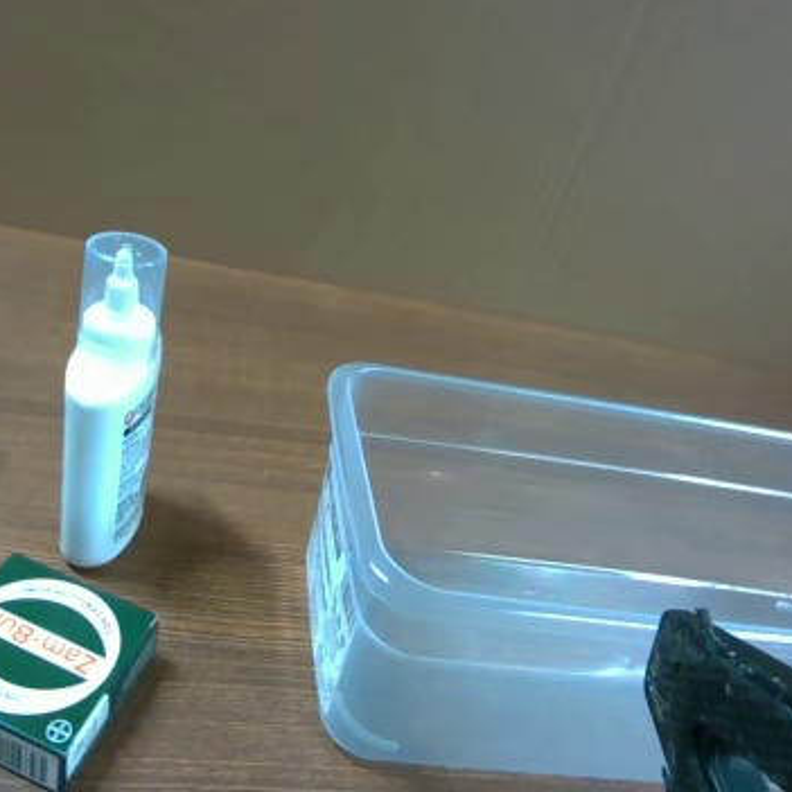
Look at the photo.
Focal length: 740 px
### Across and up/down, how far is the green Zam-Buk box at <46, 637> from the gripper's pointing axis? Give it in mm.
The alignment correction needed for the green Zam-Buk box at <46, 637> in the end effector's frame is 88 millimeters left and 117 millimeters down.

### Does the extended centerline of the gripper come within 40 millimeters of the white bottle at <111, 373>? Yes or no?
no

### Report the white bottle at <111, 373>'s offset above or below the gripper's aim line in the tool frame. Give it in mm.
The up/down move of the end effector in its own frame that lines it up with the white bottle at <111, 373> is 41 millimeters down.

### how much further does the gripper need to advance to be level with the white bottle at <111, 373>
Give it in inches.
Roughly 6.7 inches ahead of the tips.

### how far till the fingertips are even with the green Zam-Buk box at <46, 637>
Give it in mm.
Approx. 118 millimeters.

